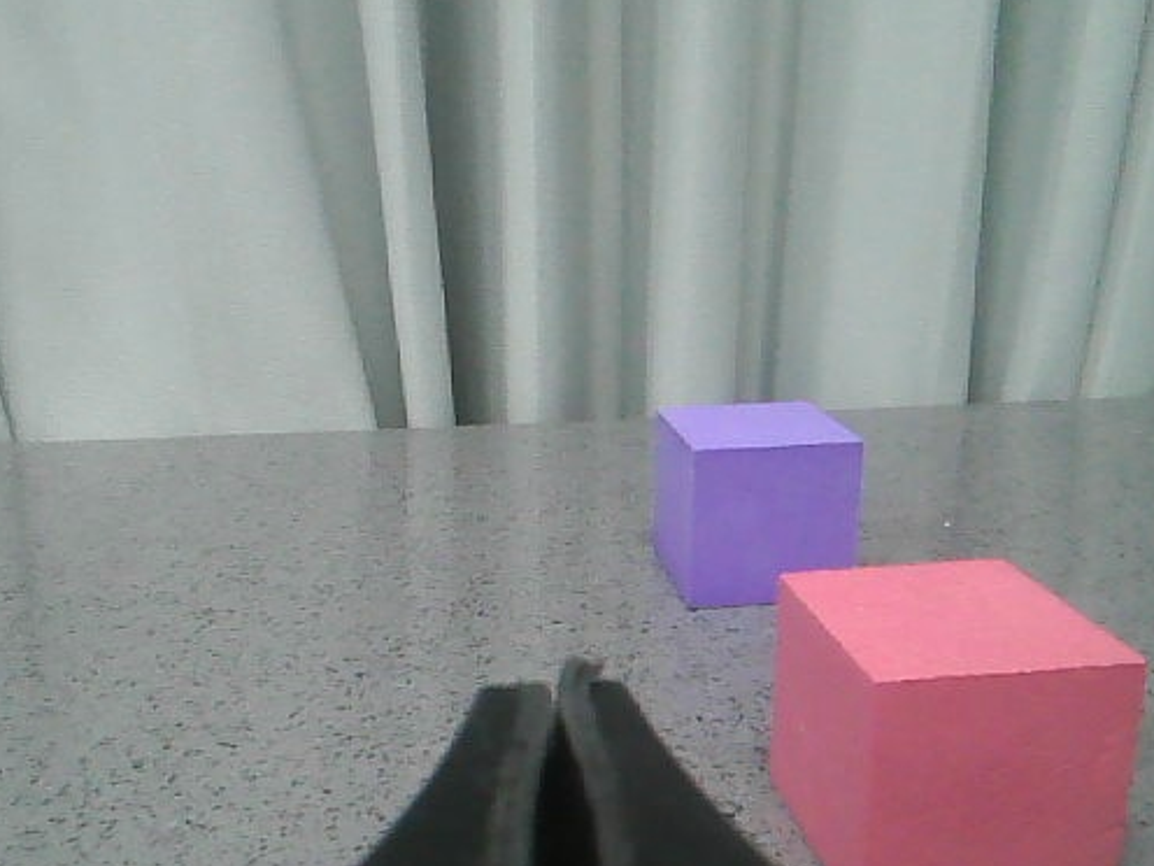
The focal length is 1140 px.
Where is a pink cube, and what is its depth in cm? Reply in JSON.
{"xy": [952, 755], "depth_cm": 23.9}
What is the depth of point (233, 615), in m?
0.409
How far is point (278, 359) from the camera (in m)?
0.635
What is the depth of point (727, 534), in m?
0.398
